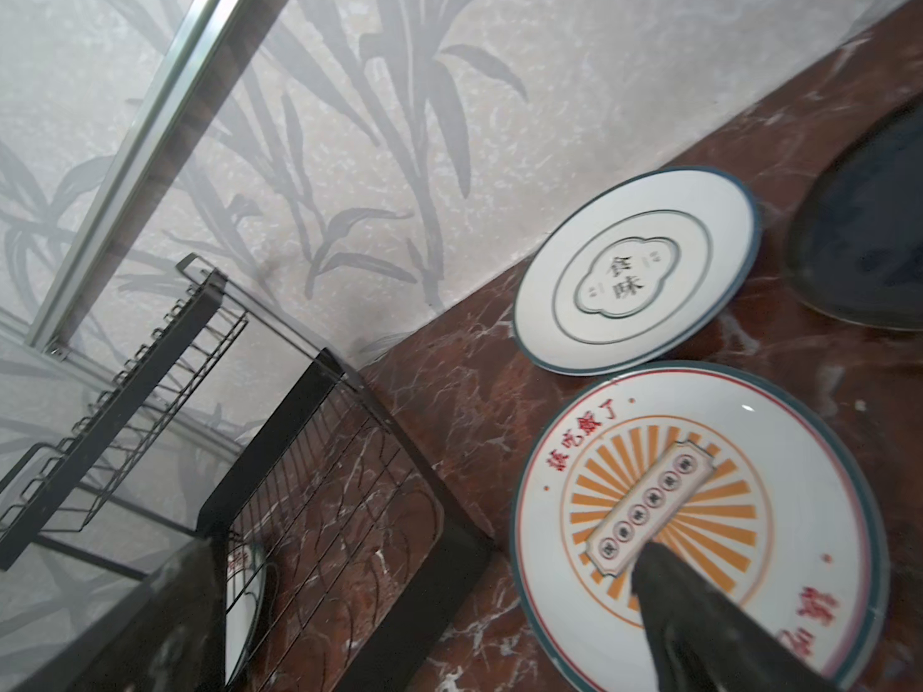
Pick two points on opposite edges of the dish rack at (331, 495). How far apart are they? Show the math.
Actual size ≈ 31.2 cm
Edge pixels: (95, 410), (427, 653)
Size in the image = √((427 - 95)² + (653 - 410)²) = 411 px
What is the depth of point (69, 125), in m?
0.506
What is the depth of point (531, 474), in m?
0.306
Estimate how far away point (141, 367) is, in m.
0.347
